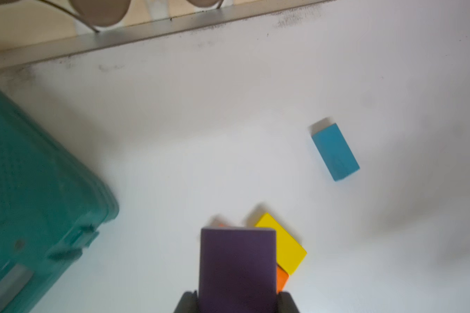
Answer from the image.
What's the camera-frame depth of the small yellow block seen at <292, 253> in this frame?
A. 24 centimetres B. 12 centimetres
A
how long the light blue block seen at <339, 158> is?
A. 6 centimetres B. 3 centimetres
A
